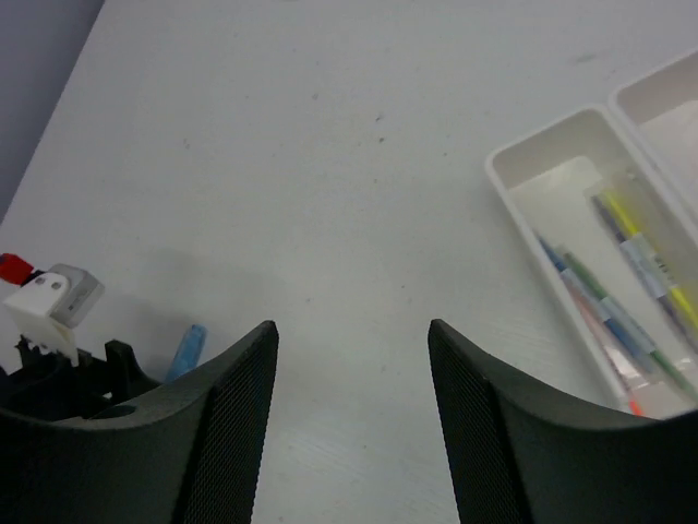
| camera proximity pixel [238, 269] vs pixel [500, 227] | Pixel [500, 227] |
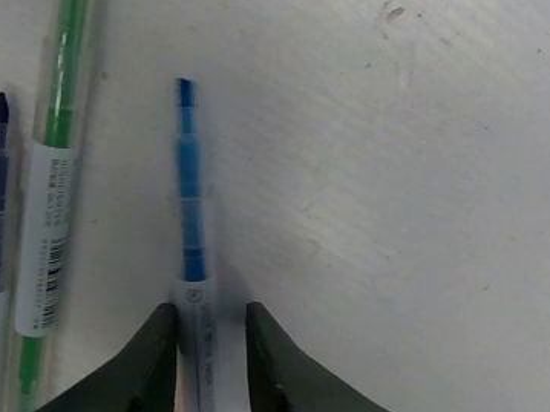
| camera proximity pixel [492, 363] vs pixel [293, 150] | Pixel [293, 150] |
